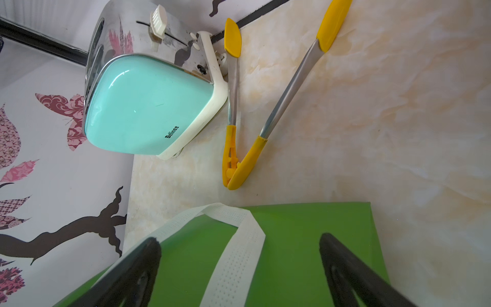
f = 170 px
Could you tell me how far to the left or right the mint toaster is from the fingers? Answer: About 130 millimetres to the left, I think.
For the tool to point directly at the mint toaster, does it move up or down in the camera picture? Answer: The gripper should go up.
